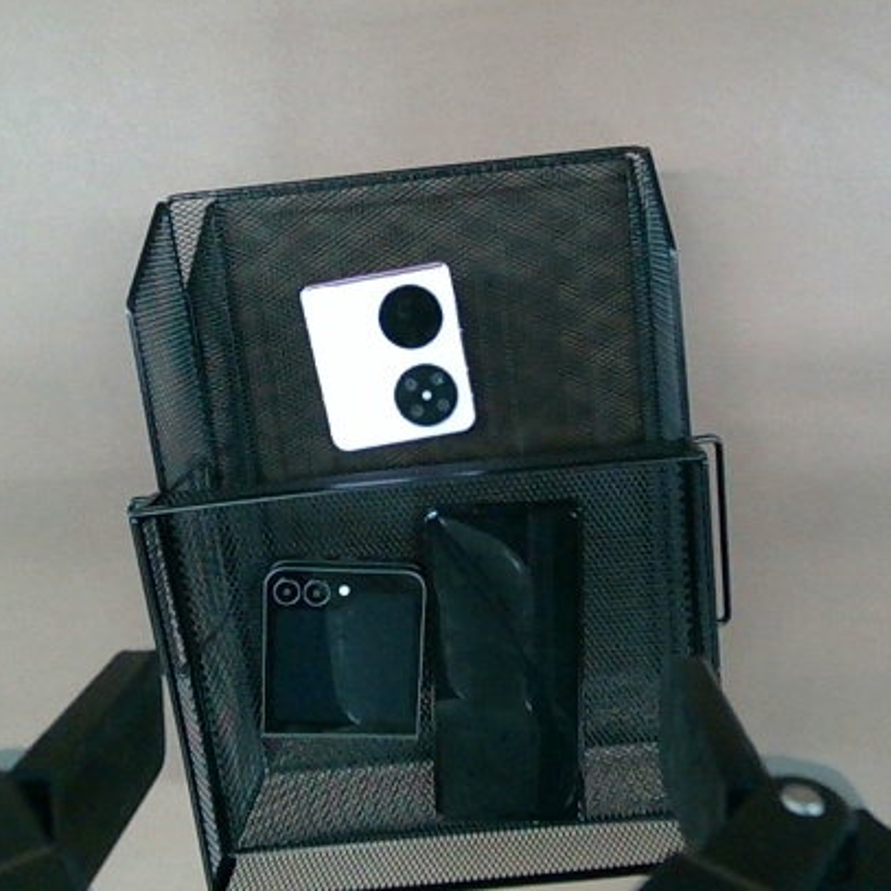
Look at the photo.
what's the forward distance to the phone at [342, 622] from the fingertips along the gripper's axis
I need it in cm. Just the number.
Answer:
20.9
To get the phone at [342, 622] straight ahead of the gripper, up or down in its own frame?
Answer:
down
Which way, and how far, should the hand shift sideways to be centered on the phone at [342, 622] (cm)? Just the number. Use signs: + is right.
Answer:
-4.7
